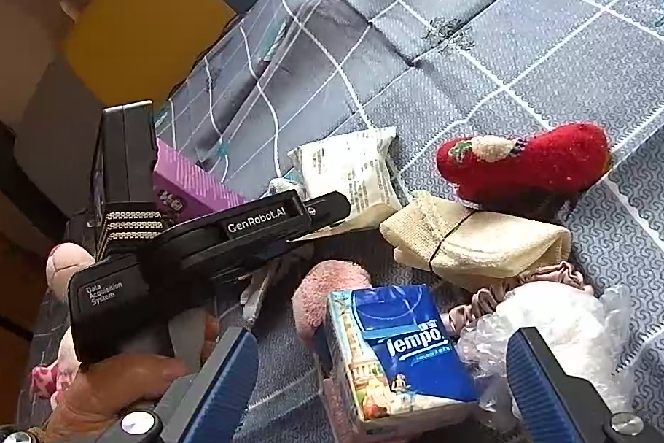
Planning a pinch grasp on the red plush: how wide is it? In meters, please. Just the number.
0.030

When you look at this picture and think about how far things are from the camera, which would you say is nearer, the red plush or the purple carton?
red plush

